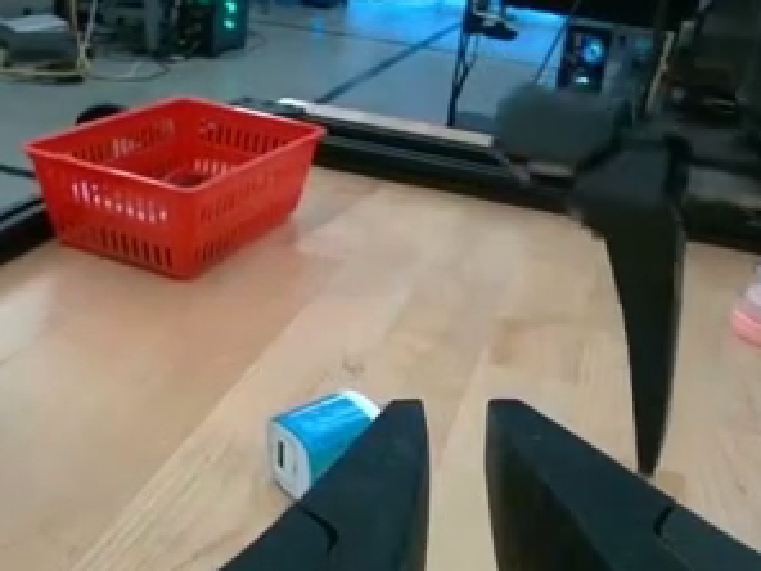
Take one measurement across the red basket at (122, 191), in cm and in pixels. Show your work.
True size ≈ 15.3 cm
Edges: (25, 150), (288, 211)
Size in the image = sqrt((288 - 25)^2 + (211 - 150)^2) = 270 px
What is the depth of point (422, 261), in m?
0.493
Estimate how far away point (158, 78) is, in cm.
373.0
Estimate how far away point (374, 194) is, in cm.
59.2
